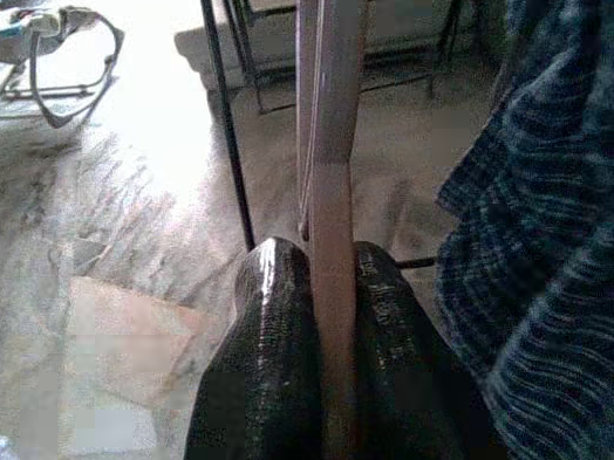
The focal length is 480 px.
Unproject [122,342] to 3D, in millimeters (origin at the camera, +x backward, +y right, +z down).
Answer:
(-805, -322, 196)

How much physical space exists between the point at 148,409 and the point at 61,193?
24.52 inches

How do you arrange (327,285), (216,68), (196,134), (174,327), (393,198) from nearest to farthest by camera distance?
1. (327,285)
2. (216,68)
3. (174,327)
4. (393,198)
5. (196,134)

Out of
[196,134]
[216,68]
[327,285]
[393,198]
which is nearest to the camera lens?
[327,285]

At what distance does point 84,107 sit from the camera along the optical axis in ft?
4.42

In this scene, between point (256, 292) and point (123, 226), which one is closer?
point (256, 292)

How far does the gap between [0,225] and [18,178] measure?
0.555 feet

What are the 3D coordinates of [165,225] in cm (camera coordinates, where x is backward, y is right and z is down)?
(-98.6, -30.0, -0.9)

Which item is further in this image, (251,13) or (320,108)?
(251,13)

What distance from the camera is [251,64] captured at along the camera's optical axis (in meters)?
1.24

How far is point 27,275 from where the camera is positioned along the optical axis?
929 millimetres

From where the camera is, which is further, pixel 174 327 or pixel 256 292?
pixel 174 327

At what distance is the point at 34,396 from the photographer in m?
0.75

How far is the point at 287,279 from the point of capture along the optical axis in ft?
0.24

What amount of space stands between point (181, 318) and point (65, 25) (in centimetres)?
98.1

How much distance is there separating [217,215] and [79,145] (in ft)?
1.69

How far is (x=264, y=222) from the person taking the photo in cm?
96.4

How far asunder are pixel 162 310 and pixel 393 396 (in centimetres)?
84.0

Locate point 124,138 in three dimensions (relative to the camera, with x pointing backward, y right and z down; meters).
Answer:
(-1.224, -0.481, -0.240)

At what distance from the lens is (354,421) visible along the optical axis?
64mm

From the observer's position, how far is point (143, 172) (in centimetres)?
111.9

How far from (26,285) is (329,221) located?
101.4cm

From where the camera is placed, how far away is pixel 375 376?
0.06 meters
